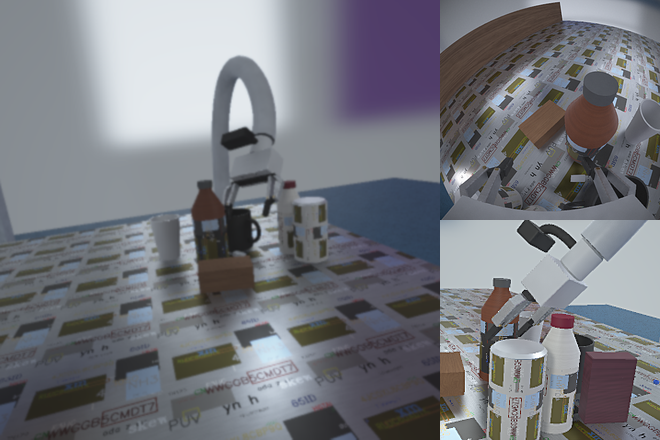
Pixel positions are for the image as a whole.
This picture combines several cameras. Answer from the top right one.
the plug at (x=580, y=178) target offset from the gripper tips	right by 6.3 centimeters / down by 6.9 centimeters / forward by 4.6 centimeters
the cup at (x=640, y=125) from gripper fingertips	16.6 centimeters
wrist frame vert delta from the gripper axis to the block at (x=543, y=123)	up by 2.9 centimeters
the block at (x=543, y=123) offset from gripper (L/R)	left by 0.7 centimeters
